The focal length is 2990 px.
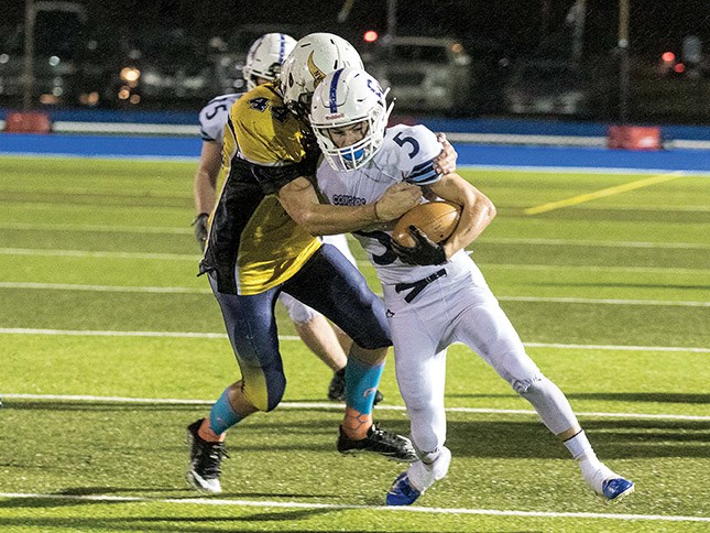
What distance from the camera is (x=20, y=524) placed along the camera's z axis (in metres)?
10.2

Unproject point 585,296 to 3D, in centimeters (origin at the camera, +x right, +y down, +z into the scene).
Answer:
(162, 21, 2107)

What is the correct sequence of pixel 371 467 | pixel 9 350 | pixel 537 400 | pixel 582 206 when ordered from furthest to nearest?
pixel 582 206, pixel 9 350, pixel 371 467, pixel 537 400

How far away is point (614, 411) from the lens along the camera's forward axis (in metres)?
13.9

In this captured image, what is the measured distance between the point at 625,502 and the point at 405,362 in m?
1.06

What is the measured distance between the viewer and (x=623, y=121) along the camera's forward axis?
155 feet

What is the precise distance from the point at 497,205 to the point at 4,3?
87.3ft

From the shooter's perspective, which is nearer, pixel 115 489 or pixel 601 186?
pixel 115 489

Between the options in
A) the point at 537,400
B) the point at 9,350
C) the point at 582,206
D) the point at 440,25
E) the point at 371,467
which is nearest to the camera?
the point at 537,400

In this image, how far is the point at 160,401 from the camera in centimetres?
1426

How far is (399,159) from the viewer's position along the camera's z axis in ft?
33.5

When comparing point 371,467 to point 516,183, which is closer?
point 371,467

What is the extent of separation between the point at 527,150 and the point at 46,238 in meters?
20.3

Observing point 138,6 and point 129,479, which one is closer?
point 129,479

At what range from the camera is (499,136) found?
48.1 meters

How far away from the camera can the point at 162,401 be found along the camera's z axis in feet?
46.8

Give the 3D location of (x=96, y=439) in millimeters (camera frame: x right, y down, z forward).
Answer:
(-1099, 736, 12692)

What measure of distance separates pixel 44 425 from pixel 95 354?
3414mm

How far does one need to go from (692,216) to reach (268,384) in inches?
824

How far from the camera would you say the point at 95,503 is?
10.7 m

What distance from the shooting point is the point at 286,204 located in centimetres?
1026

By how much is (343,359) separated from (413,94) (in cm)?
3417

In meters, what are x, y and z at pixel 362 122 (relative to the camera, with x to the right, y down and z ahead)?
(0.03, -0.47, 9.88)
